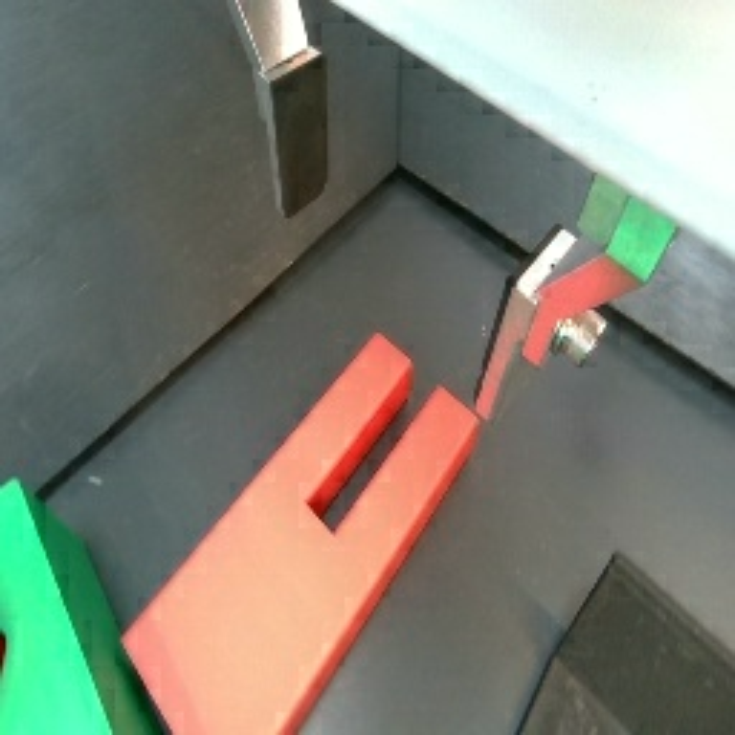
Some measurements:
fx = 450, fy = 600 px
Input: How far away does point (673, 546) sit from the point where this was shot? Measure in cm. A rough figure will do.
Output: 20 cm
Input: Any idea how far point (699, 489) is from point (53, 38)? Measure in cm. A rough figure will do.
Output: 35 cm
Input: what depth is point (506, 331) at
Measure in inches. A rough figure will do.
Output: 5 in
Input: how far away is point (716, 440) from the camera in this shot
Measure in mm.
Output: 229 mm
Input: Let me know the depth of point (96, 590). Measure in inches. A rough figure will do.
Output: 7 in
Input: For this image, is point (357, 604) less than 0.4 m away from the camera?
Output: yes
